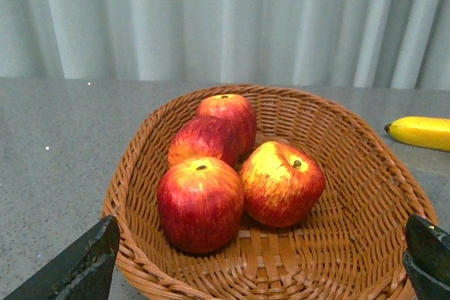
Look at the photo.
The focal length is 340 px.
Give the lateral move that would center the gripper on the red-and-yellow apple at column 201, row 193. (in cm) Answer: left: 2.6 cm
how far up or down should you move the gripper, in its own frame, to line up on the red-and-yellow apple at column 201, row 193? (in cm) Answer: down: 7.6 cm
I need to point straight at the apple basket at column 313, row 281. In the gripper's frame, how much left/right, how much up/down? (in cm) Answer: right: 5.4 cm and down: 13.4 cm
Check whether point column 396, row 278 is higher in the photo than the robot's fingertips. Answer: no
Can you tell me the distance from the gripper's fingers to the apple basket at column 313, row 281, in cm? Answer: 16.8 cm
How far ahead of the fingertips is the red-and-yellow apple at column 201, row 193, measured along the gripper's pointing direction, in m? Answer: 0.113 m
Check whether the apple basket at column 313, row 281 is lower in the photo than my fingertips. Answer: yes
